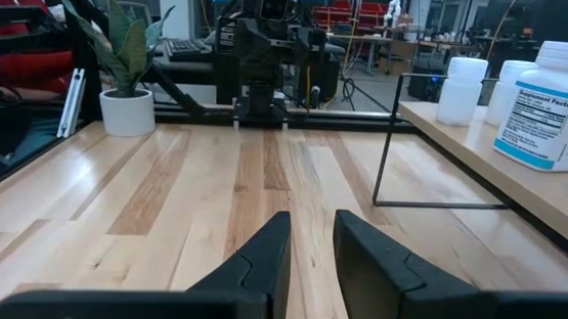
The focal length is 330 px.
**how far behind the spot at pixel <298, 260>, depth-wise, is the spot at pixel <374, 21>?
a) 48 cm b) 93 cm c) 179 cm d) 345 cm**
d) 345 cm

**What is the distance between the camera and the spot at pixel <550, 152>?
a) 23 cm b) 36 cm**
a) 23 cm

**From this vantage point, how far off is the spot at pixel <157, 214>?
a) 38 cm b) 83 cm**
a) 38 cm

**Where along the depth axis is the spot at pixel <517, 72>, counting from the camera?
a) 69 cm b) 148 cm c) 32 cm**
c) 32 cm

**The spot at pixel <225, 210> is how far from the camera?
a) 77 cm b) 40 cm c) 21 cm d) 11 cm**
b) 40 cm

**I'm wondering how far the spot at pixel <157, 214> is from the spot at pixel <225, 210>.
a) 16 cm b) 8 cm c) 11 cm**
b) 8 cm

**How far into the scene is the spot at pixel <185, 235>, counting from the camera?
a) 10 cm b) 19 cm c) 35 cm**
c) 35 cm

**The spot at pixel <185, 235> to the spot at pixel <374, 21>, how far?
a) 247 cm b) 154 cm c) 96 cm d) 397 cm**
d) 397 cm

